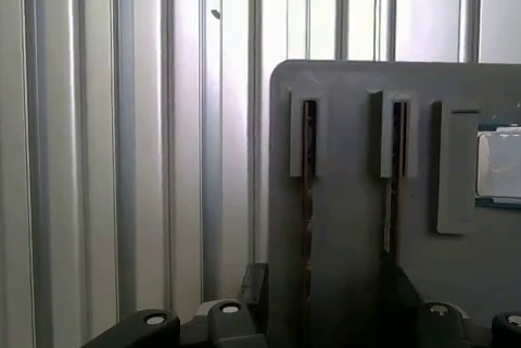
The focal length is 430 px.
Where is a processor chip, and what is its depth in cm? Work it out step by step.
Position in the image: (518, 154)
Edges: (516, 207), (519, 125)
Apparent span = sqrt((519 - 516)**2 + (207 - 125)**2) = 82 px
Physical span ~ 3.6 cm
Distance = focal length * physical span / apparent span = 430 * 3.6 / 82 = 18.9 cm
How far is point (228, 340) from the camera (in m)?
0.092
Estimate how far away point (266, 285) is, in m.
0.147
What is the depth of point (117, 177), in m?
0.198
